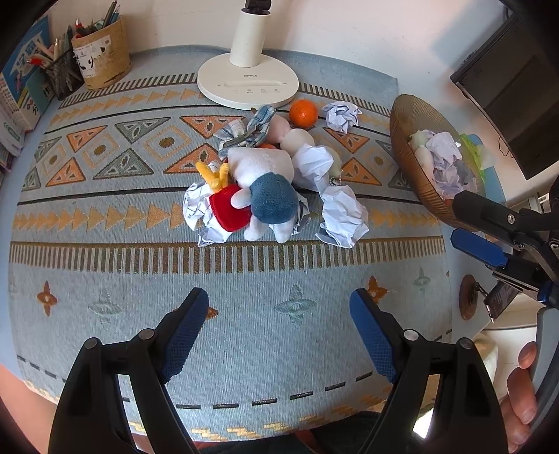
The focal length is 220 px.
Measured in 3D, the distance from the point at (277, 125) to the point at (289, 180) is 9.3 centimeters.
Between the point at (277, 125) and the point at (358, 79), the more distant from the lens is the point at (358, 79).
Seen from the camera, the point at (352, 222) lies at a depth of 19.1 centimeters.
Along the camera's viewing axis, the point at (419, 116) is 31.5 centimeters out.
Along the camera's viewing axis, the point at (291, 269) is 21.8 centimeters out.
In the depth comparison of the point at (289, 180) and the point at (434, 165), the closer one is the point at (289, 180).
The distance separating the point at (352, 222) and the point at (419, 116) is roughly 33.4 centimeters.
